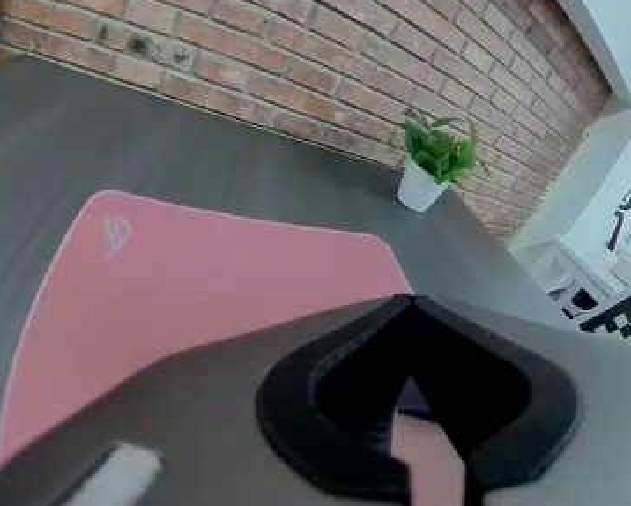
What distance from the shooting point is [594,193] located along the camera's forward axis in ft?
2.22

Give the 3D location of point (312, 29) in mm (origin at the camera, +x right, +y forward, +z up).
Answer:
(-37, 423, 436)

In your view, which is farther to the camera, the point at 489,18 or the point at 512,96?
the point at 512,96

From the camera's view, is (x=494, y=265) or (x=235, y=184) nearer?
(x=235, y=184)

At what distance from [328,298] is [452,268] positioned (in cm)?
24.8

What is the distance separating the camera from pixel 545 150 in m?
0.70

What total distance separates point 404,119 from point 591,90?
854 mm

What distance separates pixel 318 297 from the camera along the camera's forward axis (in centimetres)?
31.2

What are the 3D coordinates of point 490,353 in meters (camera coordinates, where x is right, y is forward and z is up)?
(0.045, 0.064, -0.031)

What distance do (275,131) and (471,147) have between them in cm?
43.6

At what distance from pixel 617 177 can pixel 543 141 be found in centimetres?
45.4

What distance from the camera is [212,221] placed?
33.5 cm

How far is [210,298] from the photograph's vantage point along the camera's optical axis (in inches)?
10.61

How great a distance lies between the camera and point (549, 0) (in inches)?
12.25

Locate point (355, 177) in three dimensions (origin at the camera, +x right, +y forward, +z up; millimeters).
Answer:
(82, 566, 164)

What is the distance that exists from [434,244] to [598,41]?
31.89 inches

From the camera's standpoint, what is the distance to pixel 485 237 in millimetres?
568

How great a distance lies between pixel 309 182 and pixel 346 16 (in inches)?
13.94

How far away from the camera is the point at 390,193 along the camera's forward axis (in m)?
0.57

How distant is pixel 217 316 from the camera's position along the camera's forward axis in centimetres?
26.0

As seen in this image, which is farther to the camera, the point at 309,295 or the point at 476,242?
the point at 476,242

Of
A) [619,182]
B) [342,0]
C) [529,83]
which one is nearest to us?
[342,0]

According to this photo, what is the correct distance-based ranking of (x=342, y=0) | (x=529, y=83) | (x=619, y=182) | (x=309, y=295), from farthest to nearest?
(x=619, y=182), (x=529, y=83), (x=342, y=0), (x=309, y=295)
